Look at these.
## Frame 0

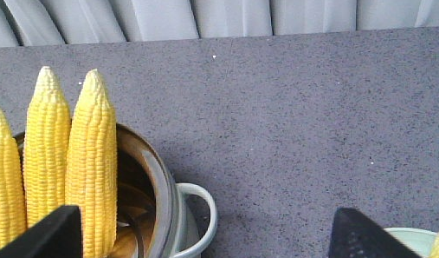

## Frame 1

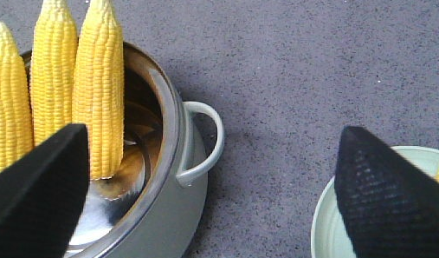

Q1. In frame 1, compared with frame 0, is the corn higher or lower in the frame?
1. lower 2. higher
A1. 2.

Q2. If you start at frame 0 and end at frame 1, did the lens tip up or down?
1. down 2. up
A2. 1.

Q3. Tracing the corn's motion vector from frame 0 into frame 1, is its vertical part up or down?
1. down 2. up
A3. 2.

